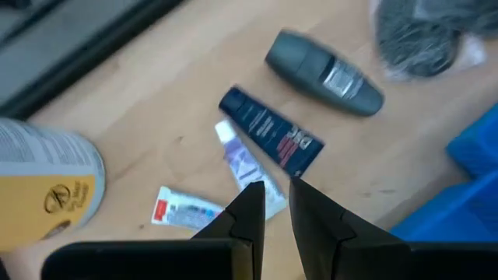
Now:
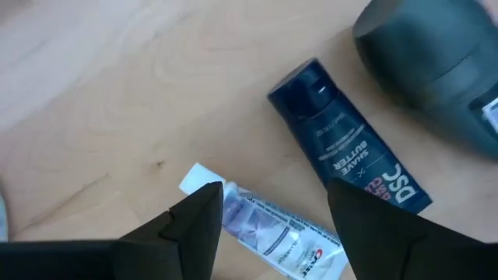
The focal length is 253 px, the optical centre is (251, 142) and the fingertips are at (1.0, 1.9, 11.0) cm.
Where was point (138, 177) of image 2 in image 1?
[170, 147]
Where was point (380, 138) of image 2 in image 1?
[280, 115]
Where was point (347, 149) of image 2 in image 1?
[260, 123]
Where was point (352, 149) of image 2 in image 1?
[263, 123]
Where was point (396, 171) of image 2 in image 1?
[294, 130]
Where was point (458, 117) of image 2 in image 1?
[316, 91]
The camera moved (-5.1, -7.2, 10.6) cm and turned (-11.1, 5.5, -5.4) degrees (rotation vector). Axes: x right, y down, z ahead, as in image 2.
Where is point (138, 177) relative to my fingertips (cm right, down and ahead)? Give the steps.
Same point in image 1: (170, 147)
Lens distortion: small
Corrected for the turn = (170, 147) rotated by (11.1, -5.5, 5.4) degrees = (143, 87)
Disparity in y = 87 - 177 = -90 px
Pixels from centre = 87 - 142 = -55 px
Depth = (focal length · move down - pixels from centre · move ahead) / disparity = (253 · (-7.2) - (-55) · 10.6) / (-90) = (-1821.6 - (-583)) / (-90) = -1238.6 / (-90) = 13.8 cm
Right of the camera = (x - centre x) · depth / focal length = (138 - 251) · 13.8 / 253 = -6.2 cm
Down from the camera = (y - centre y) · depth / focal length = (177 - 142) · 13.8 / 253 = 1.9 cm
From the fingertips = (right, down, depth) - fingertips = (-6.2, 1.9, 13.8) - (1.0, 1.9, 11.0) = (-7.2, 0.0, 2.8) cm
Between the fingers? no
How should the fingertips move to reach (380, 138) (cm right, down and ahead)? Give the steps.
Same point in image 1: (280, 115)
Lens distortion: small
Corrected for the turn = (280, 115) rotated by (11.1, -5.5, 5.4) degrees = (261, 66)
Disparity in x = 261 - 380 = -119 px
Pixels from centre = 261 - 251 = 10 px
Depth = (focal length · move right - pixels from centre · move ahead) / disparity = (253 · (-5.1) - 10 · 10.6) / (-119) = (-1290.3 - 106) / (-119) = -1396.3 / (-119) = 11.7 cm
Right of the camera = (x - centre x) · depth / focal length = (380 - 251) · 11.7 / 253 = 6.0 cm
Down from the camera = (y - centre y) · depth / focal length = (138 - 142) · 11.7 / 253 = -0.2 cm
From the fingertips = (right, down, depth) - fingertips = (6.0, -0.2, 11.7) - (1.0, 1.9, 11.0) = (5.0, -2.1, 0.7) cm
Between the fingers? no
